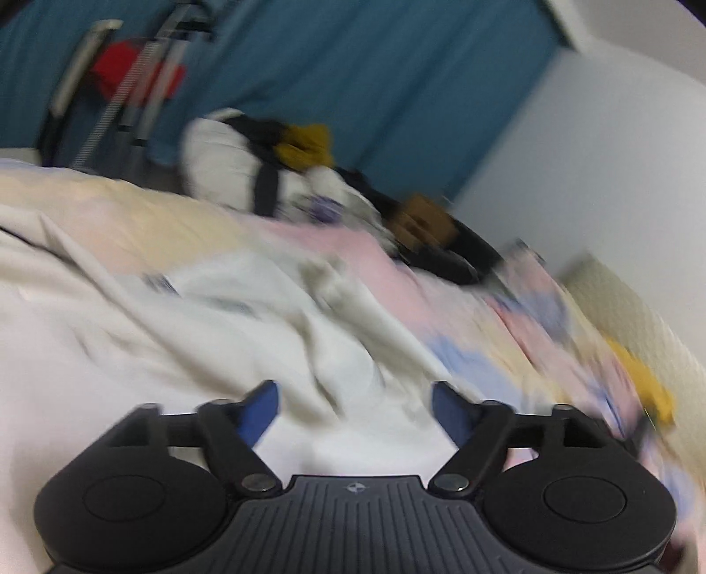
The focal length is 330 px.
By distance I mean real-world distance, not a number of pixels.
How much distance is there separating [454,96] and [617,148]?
1.01 m

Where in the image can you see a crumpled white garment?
(212, 318)

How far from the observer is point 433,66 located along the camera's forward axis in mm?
1385

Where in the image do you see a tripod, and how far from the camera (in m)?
[133, 88], 0.783 m

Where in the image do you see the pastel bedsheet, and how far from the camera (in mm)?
(375,261), 583 mm

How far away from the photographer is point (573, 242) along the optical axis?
1514mm

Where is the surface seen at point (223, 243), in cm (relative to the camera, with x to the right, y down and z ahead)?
(-17.4, -8.8, 41.0)

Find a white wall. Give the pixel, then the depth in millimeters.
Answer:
(596, 155), 1393 millimeters

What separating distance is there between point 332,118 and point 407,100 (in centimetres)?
43.3

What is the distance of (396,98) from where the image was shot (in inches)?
57.08

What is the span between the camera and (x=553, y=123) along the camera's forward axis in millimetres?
1594

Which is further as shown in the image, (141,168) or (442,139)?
(442,139)

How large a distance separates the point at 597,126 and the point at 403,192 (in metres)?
1.33

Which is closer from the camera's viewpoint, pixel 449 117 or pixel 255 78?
pixel 255 78

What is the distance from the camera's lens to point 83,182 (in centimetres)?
30.5

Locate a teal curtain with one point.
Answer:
(353,66)

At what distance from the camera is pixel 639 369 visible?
0.85m

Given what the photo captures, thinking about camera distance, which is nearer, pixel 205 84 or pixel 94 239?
pixel 94 239

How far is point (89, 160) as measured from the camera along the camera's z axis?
91.8cm

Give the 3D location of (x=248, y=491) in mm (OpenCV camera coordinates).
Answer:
(-22, 37, 58)

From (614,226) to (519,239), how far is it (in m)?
0.60

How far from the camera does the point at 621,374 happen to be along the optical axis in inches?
33.59
